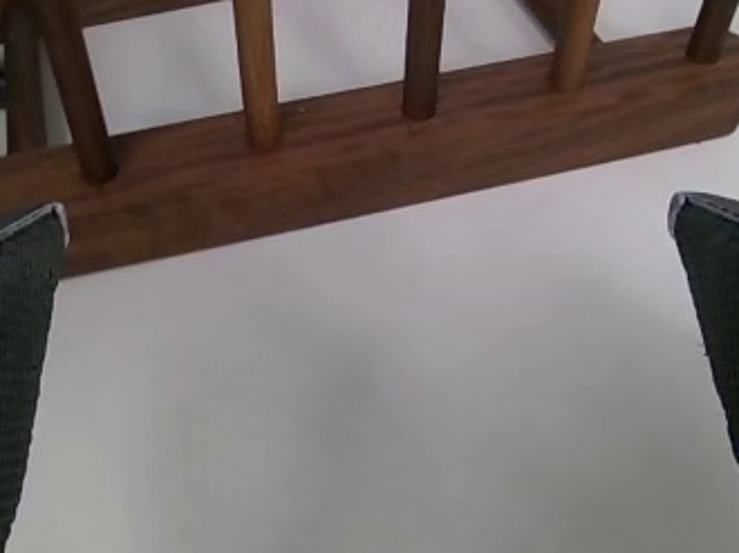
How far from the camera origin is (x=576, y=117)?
0.701 feet

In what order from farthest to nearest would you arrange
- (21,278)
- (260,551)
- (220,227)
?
(220,227) → (260,551) → (21,278)

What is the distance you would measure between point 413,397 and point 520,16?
0.457 ft

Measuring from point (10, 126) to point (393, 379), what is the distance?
0.377 ft

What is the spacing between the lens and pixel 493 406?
0.182 meters

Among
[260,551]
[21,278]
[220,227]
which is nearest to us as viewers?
[21,278]

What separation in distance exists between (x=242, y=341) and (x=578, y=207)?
0.288ft

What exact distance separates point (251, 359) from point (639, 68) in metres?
0.118

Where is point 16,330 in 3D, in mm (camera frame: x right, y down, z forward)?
(-35, 5, 86)

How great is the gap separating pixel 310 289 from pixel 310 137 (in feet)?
0.114

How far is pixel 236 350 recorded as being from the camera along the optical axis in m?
0.192

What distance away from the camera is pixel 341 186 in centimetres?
20.7

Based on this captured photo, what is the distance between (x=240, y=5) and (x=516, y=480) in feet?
0.339

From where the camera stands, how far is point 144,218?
0.195 meters

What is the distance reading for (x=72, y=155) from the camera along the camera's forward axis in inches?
7.66

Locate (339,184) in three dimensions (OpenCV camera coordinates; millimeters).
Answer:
(-7, -22, 206)

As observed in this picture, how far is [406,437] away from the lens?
0.585 ft

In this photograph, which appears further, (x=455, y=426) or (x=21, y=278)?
(x=455, y=426)

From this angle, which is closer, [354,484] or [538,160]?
[354,484]

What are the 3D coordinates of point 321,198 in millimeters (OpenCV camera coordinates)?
(-11, -19, 208)

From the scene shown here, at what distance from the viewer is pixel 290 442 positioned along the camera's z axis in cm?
17.8

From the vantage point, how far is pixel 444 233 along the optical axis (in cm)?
21.4
